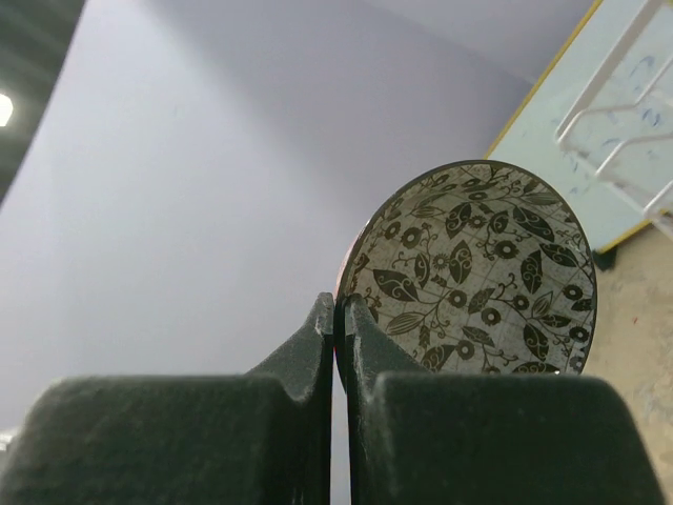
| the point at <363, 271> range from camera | 167 millimeters. |
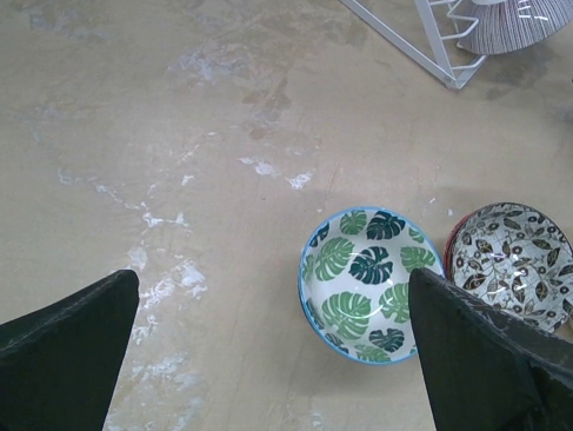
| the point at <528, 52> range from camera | 517 millimeters. |
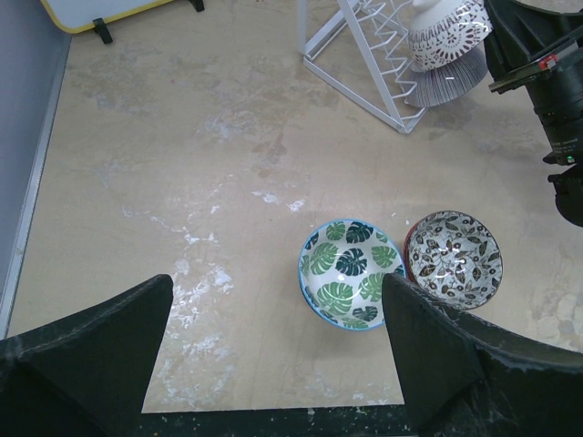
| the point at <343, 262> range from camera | 436 millimeters. |
